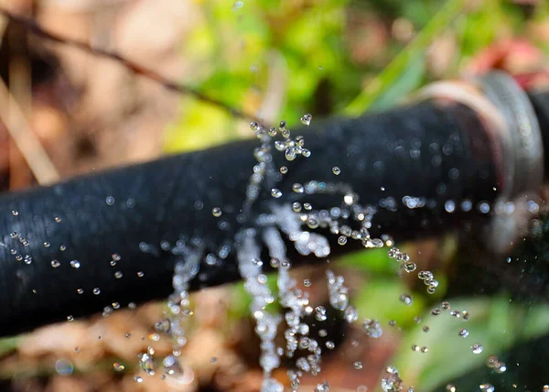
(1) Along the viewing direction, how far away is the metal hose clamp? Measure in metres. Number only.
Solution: 0.173
